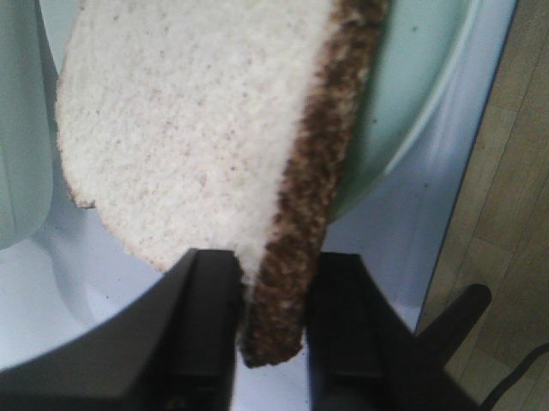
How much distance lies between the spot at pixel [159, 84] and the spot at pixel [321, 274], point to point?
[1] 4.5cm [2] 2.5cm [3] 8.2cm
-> [3] 8.2cm
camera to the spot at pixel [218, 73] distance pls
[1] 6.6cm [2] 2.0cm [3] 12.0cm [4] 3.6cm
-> [3] 12.0cm
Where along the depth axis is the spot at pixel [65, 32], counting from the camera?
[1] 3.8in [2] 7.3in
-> [2] 7.3in
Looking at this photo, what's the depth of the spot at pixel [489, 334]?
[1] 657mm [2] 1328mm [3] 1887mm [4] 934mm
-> [4] 934mm
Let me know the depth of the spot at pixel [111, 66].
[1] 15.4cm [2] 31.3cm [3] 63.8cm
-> [1] 15.4cm
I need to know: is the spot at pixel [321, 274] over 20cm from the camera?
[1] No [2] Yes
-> [1] No
